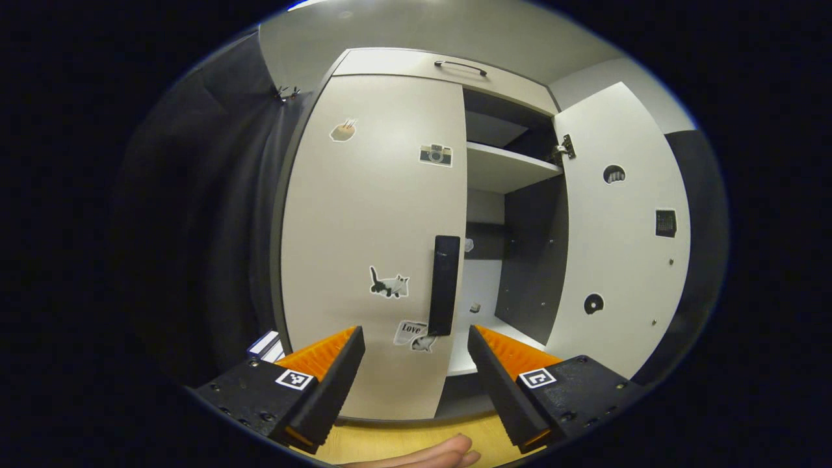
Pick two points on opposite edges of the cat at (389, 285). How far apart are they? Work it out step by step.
Real size ≈ 4.7 cm
Edges: (371, 280), (407, 290)
Size in the image = sqrt((407 - 371)^2 + (290 - 280)^2) = 37 px
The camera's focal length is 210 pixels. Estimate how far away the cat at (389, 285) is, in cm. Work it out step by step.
Depth = focal length * real size / size in the image = 210 * 4.7 / 37 = 26.7 cm
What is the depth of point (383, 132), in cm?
25.1
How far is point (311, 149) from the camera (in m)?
0.234
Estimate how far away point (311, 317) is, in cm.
23.7
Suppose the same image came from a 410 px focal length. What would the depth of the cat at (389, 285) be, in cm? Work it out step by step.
Depth = focal length * real size / size in the image = 410 * 4.7 / 37 = 52.1 cm
